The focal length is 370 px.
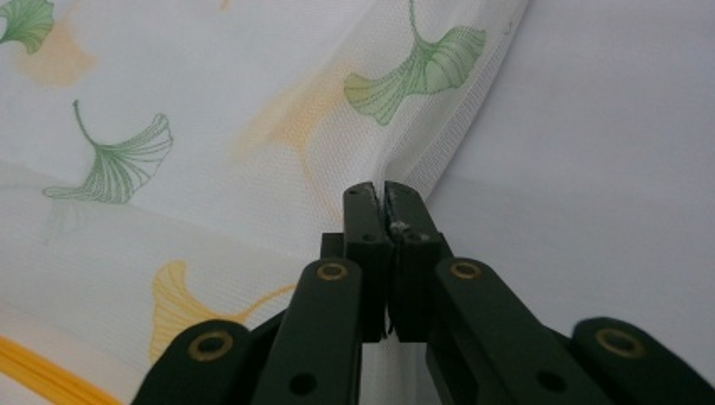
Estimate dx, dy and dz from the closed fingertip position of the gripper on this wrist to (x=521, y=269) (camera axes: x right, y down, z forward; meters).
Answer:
(0.050, 0.017, 0.017)

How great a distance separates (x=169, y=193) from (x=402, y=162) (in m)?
0.123

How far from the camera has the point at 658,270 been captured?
0.119 meters

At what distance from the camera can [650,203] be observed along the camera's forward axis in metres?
0.124

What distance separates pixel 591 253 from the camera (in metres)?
0.125

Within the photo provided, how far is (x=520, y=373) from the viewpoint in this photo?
0.161 ft

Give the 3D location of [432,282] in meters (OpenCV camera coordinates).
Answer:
(0.015, 0.016, 0.073)

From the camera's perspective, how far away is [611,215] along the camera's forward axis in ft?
0.415

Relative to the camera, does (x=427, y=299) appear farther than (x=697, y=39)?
No

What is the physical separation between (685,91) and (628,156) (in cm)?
3.0

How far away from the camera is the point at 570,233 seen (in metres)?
0.129

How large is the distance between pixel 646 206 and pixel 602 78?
51 millimetres

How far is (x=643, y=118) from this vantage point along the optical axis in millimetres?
130

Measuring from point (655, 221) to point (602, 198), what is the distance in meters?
0.017

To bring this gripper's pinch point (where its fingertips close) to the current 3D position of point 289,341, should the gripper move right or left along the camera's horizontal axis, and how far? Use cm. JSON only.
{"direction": "left", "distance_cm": 1.9}

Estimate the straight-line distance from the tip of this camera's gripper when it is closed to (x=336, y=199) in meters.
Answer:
0.036

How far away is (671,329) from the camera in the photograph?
115 millimetres

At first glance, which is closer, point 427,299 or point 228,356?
point 228,356

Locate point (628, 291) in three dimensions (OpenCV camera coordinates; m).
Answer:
(0.089, 0.029, 0.120)

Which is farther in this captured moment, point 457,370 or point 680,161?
point 680,161

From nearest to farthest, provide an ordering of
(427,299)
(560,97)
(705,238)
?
(427,299) → (705,238) → (560,97)

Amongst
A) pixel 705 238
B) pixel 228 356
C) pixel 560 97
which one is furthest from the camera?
pixel 560 97

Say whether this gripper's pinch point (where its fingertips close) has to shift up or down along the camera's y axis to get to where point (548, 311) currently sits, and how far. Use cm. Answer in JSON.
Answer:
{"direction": "down", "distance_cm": 3.1}

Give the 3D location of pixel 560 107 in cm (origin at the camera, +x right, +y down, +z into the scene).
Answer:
(7.9, -3.7, 14.1)

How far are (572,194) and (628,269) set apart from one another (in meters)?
0.030

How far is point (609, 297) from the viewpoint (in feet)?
0.395

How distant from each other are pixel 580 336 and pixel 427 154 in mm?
85
